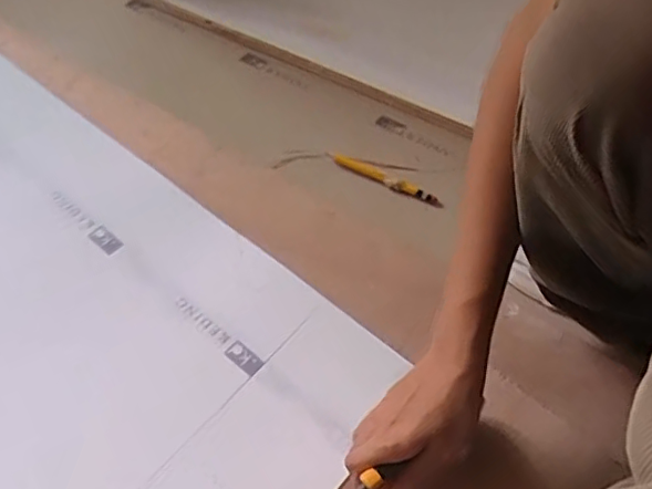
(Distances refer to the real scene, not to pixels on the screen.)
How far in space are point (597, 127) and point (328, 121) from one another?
20.98 inches

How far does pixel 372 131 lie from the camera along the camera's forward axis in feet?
2.597

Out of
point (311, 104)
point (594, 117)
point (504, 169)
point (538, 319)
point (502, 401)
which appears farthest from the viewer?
point (311, 104)

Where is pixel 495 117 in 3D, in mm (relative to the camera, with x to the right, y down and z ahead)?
(119, -89, 442)

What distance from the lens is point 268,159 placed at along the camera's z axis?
0.768 m

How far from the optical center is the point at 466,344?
0.458 metres

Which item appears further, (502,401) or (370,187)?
(370,187)

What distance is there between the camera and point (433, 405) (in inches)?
18.26

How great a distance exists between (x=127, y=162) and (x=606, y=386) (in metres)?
0.570

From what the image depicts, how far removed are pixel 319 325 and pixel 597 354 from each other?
0.891ft

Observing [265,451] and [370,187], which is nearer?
[265,451]

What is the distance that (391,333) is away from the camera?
632 mm

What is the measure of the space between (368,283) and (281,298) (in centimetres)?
9.3

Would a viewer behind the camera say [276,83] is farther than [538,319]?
Yes

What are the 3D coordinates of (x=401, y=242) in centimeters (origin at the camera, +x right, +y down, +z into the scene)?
(8.3, -0.2, 69.5)

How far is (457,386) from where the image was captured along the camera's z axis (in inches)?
18.18

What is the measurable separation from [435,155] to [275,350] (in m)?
0.331

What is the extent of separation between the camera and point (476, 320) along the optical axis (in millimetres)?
458

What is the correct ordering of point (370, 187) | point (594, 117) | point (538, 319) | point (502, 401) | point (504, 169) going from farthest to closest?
point (370, 187) → point (538, 319) → point (502, 401) → point (504, 169) → point (594, 117)

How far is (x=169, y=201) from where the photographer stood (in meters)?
0.705

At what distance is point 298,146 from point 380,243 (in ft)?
0.572

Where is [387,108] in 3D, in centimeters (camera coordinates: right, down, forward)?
(8.0, -17.4, 80.5)

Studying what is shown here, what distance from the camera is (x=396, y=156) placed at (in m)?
0.783
